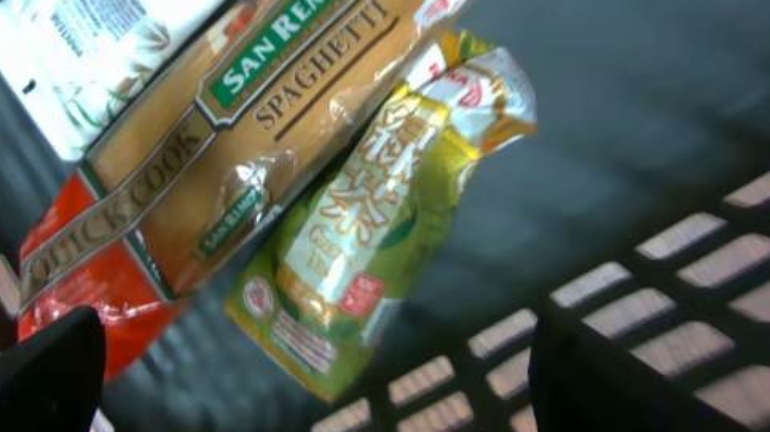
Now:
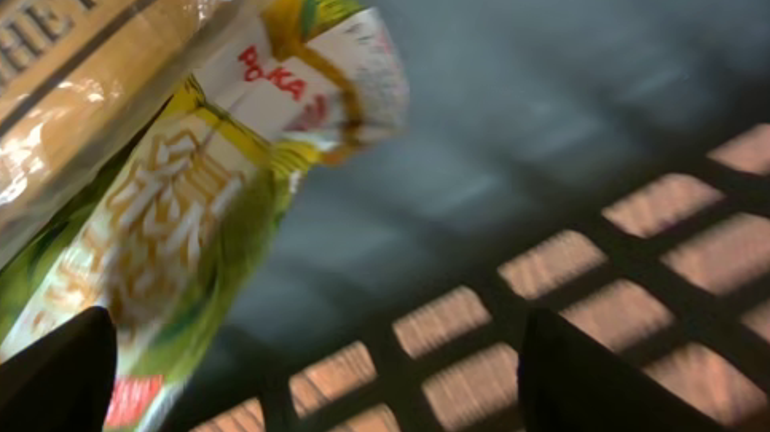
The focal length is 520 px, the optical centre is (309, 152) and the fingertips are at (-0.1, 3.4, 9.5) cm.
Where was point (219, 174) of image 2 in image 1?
[423, 125]
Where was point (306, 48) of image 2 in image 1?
[467, 63]
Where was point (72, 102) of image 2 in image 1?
[349, 85]
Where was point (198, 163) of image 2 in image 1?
[410, 121]
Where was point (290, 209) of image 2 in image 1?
[460, 206]
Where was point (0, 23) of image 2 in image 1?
[315, 51]
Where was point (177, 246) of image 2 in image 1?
[399, 169]
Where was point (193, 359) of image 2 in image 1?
[401, 285]
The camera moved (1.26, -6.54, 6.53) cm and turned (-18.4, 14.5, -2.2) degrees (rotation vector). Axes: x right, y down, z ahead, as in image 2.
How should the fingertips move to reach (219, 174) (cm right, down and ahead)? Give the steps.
Match in image 1: (423, 125)
Lens distortion: small
Corrected for the turn = (423, 125) rotated by (18.4, -14.5, 2.2) degrees = (296, -47)
Disparity in y = -47 - 174 = -221 px
Pixels from centre = -47 - 152 = -199 px
Depth = (focal length * move down - pixels from centre * move ahead) / disparity = (520 * (-6.54) - (-199) * 6.53) / (-221) = (-3400.8 - (-1299.47)) / (-221) = -2101.33 / (-221) = 9.5 cm
Right of the camera = (x - centre x) * depth / focal length = (219 - 309) * 9.5 / 520 = -1.6 cm
Down from the camera = (y - centre y) * depth / focal length = (174 - 152) * 9.5 / 520 = 0.4 cm
Offset = (right, down, depth) - fingertips = (-1.6, 0.4, 9.5) - (-0.1, 3.4, 9.5) = (-1.5, -3.0, 0.0) cm
Is that point where the fingertips would close? no
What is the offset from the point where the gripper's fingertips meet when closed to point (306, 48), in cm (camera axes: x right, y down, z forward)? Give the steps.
Match in image 1: (467, 63)
Lens distortion: small
Corrected for the turn = (467, 63) rotated by (18.4, -14.5, 2.2) degrees = (346, -113)
Disparity in y = -113 - 48 = -161 px
Pixels from centre = -113 - 152 = -265 px
Depth = (focal length * move down - pixels from centre * move ahead) / disparity = (520 * (-6.54) - (-265) * 6.53) / (-161) = (-3400.8 - (-1730.45)) / (-161) = -1670.35 / (-161) = 10.4 cm
Right of the camera = (x - centre x) * depth / focal length = (306 - 309) * 10.4 / 520 = -0.1 cm
Down from the camera = (y - centre y) * depth / focal length = (48 - 152) * 10.4 / 520 = -2.1 cm
Offset = (right, down, depth) - fingertips = (-0.1, -2.1, 10.4) - (-0.1, 3.4, 9.5) = (0.0, -5.5, 0.9) cm
Is that point where the fingertips would close? no
